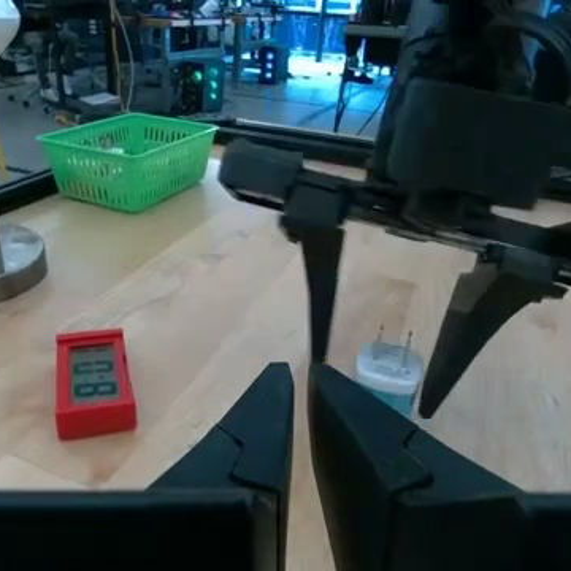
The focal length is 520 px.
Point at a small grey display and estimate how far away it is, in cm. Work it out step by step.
Location: (92, 359)
Endpoints: (72, 376), (115, 371)
Size in the image = √((115 − 72)² + (376 − 371)²) = 43 px
True size ≈ 2.0 cm
Depth = focal length × true size / size in the image = 520 × 2.0 / 43 = 24.2 cm
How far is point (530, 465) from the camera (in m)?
0.225
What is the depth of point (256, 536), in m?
0.036
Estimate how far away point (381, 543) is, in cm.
6.5
